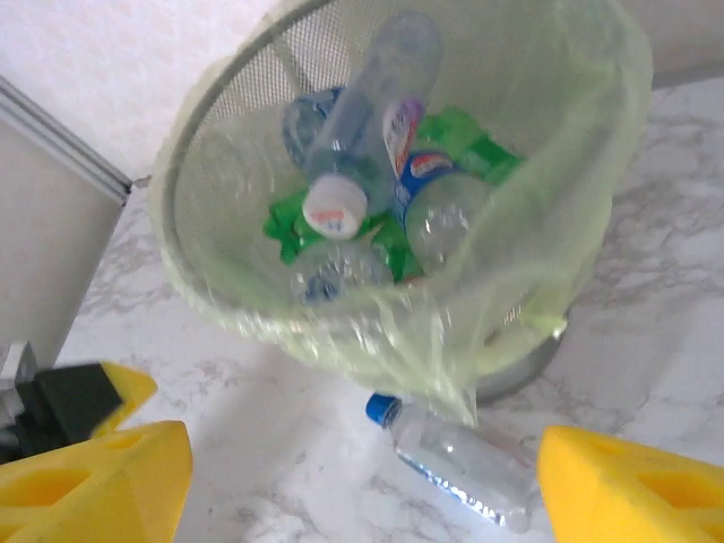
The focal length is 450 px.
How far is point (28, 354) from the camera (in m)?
0.32
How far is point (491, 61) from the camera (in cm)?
31.5
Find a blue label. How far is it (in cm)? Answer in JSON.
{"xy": [425, 166], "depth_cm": 28.0}
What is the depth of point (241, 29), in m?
0.55
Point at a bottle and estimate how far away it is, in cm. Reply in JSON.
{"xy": [351, 174], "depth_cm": 24.0}
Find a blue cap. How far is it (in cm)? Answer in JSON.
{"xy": [380, 406], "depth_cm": 41.1}
